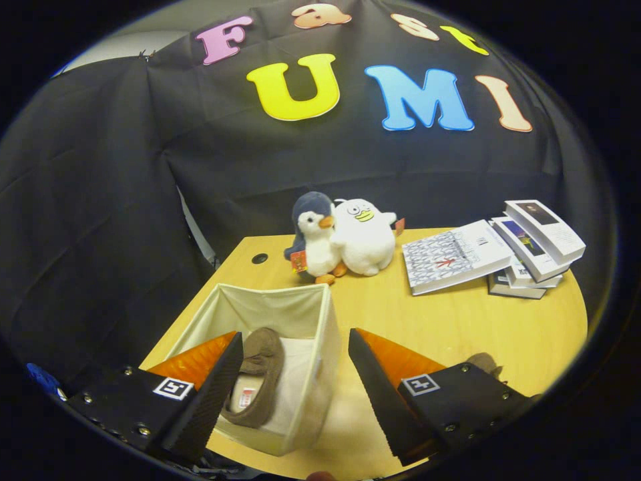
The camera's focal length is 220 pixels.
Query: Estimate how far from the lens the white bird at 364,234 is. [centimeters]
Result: Its depth is about 46.9 cm.
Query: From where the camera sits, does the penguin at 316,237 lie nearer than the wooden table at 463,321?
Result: no
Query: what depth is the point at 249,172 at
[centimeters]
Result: It's roughly 75.1 cm from the lens.
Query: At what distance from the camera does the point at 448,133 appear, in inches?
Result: Somewhere near 21.9 in.
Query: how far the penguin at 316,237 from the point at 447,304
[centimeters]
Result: roughly 32.7 cm
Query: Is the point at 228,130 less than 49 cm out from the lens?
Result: no
